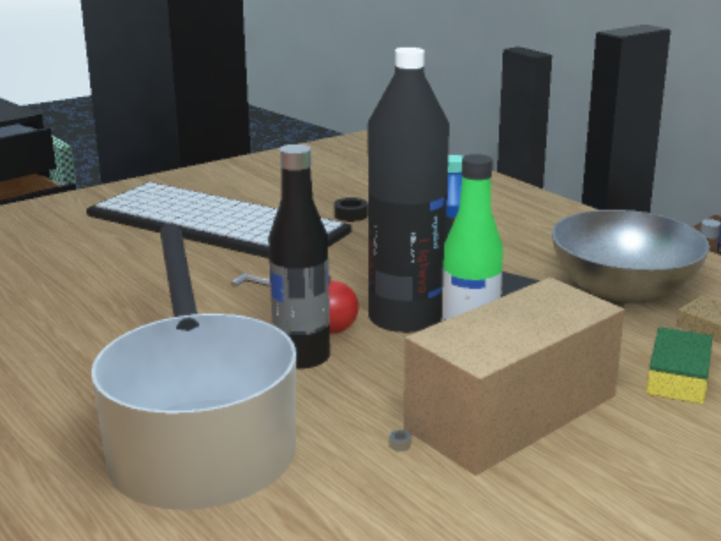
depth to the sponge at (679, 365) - 0.952 m
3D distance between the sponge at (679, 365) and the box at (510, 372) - 0.222 m
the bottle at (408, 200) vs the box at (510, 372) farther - the bottle
